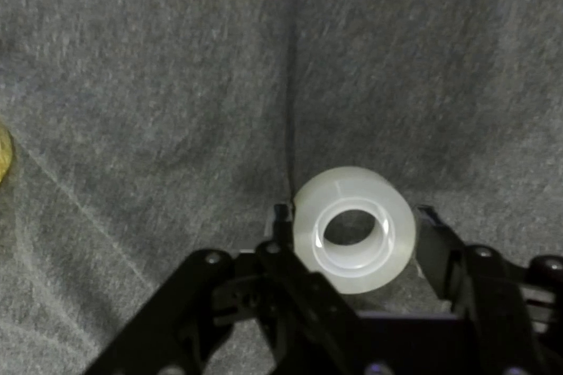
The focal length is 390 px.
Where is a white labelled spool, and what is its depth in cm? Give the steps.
Location: (360, 265)
Edge pixels: (306, 183), (397, 274)
Span in pixels = sqrt((397 - 306)^2 + (274 - 183)^2) = 129 px
Physical span ≈ 6.2 cm
Depth = focal length * physical span / span in pixels = 390 * 6.2 / 129 = 18.7 cm
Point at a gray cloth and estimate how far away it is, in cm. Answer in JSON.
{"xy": [458, 91], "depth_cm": 16.4}
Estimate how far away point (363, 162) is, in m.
0.17
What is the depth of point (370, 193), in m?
0.17
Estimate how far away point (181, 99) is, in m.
0.17
